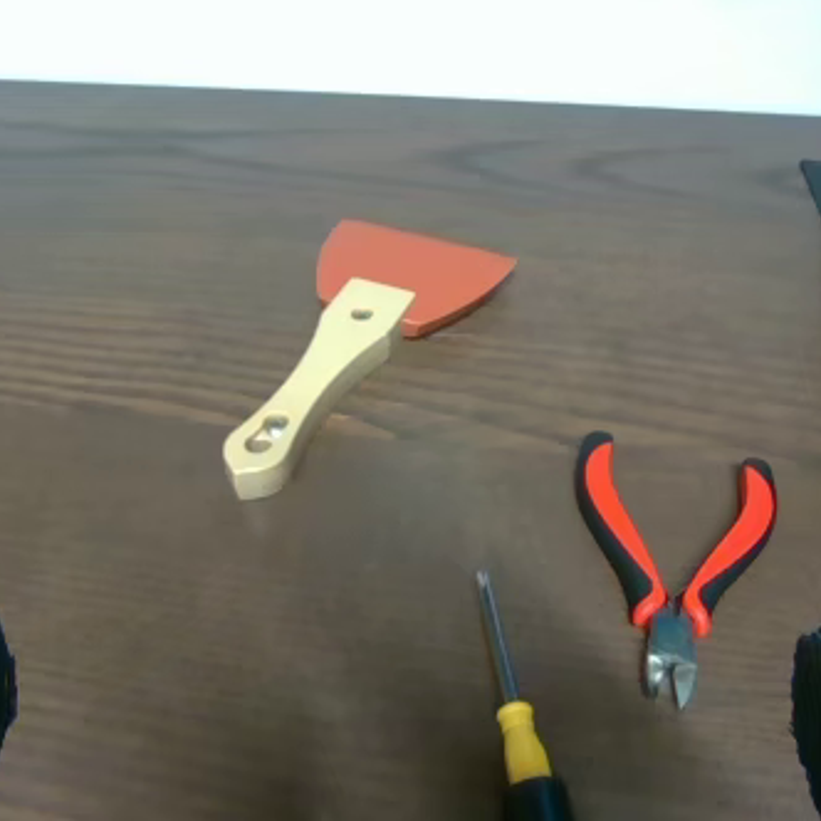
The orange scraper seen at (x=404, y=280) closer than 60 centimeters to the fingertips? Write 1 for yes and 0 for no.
1
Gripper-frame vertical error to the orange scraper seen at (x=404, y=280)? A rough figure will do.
6 centimeters down
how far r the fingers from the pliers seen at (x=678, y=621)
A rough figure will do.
19 centimeters
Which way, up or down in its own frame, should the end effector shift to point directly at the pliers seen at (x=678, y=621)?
down
